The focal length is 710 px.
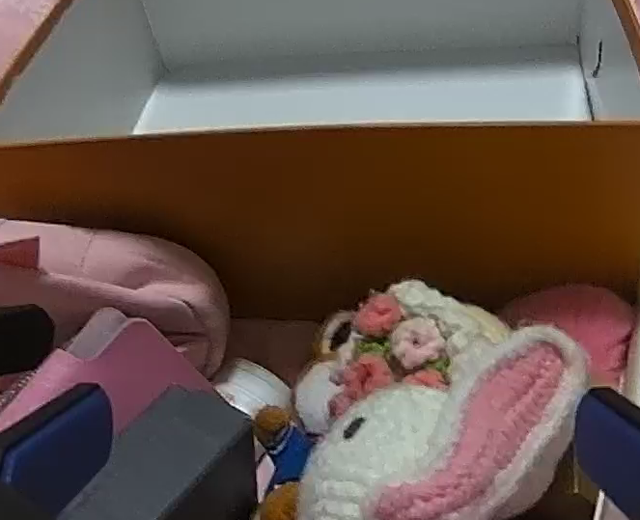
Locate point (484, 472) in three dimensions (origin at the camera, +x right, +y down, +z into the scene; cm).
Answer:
(4.0, 5.2, 16.8)

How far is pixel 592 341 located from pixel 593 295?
0.024m

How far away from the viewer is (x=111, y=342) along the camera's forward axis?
10.46 inches

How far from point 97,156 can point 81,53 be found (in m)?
0.150

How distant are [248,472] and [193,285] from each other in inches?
3.85

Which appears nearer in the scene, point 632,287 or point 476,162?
point 476,162

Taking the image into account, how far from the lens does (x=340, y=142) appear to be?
25.8cm

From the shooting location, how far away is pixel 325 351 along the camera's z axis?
11.83 inches

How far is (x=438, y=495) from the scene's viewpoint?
165 mm

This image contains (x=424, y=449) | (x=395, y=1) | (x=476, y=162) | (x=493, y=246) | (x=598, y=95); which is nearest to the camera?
(x=424, y=449)

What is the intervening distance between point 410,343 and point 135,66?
1.078 ft

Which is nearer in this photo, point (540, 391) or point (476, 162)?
point (540, 391)

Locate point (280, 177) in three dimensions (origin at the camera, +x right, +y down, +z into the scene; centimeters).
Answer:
(-1.5, -3.1, 27.6)

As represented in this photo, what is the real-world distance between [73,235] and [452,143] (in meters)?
0.160

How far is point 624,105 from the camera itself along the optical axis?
0.304m

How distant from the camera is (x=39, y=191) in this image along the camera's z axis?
302mm

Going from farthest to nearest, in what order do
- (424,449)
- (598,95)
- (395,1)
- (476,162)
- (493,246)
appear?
(395,1) → (598,95) → (493,246) → (476,162) → (424,449)

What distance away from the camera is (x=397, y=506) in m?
0.166

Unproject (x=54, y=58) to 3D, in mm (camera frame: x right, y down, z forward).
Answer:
(-148, -110, 372)

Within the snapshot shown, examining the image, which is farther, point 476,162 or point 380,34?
point 380,34

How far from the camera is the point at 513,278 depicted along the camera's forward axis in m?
0.301

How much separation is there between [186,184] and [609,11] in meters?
0.218

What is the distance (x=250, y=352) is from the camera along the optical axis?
1.141ft
